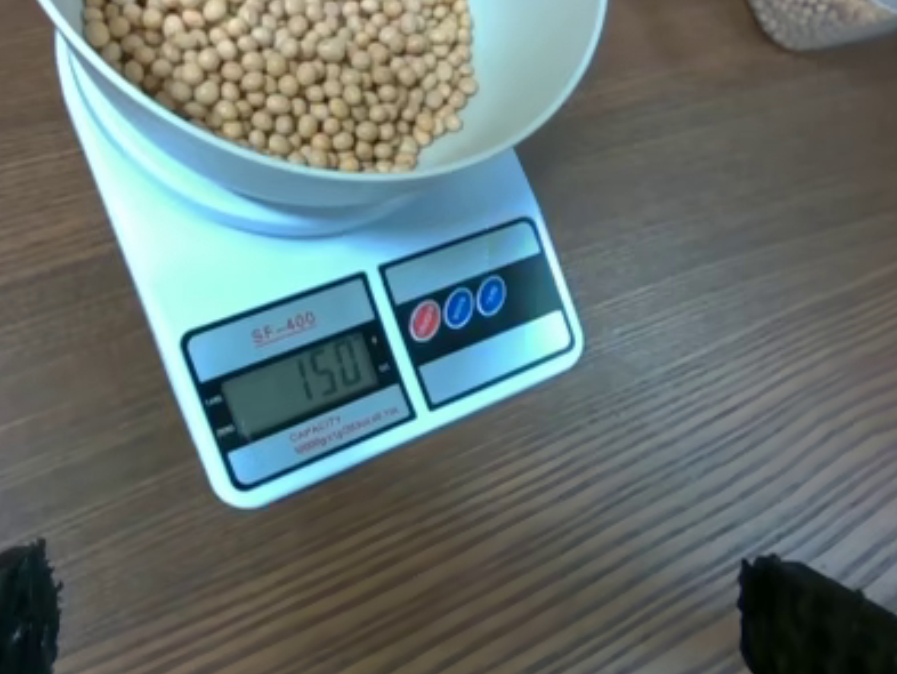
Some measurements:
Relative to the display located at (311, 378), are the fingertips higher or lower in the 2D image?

Lower

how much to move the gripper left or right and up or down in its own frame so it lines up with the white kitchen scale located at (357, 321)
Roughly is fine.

2 centimetres to the left; 4 centimetres down

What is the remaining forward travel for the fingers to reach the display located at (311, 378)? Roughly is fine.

15 centimetres

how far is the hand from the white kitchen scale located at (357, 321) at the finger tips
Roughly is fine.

17 centimetres

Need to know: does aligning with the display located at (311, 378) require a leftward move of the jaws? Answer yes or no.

Yes

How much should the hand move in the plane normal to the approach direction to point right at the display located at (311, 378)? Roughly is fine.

4 centimetres to the left; 5 centimetres down

